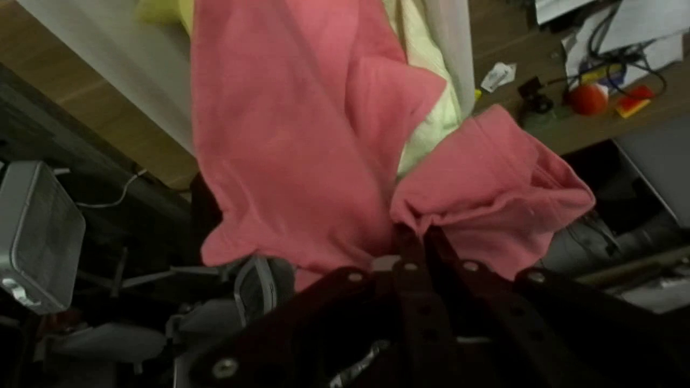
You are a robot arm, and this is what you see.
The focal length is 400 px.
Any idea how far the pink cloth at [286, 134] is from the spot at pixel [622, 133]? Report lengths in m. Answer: 1.29 meters
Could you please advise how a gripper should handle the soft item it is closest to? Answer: Pinch a fold and lift gently.
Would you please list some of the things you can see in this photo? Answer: Fabric, cables, papers, a grey box-shaped object, gripper.
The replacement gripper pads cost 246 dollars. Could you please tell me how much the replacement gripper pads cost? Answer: The replacement gripper pads cost 246 dollars.
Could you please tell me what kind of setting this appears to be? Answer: A cluttered indoor workspace.
